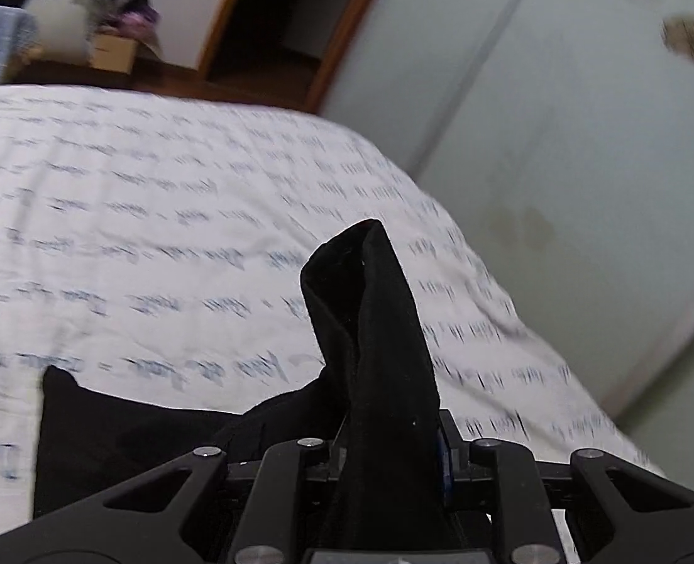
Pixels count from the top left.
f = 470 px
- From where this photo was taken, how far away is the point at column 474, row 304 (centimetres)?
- Approximately 50.1 cm.
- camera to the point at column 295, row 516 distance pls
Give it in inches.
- Approximately 2.7 in.
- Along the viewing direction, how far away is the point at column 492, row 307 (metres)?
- Approximately 0.503 m.
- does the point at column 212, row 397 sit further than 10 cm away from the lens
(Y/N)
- Y.
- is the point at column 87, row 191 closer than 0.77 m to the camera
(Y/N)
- Y.
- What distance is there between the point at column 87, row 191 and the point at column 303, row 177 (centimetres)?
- Approximately 28.4 cm.
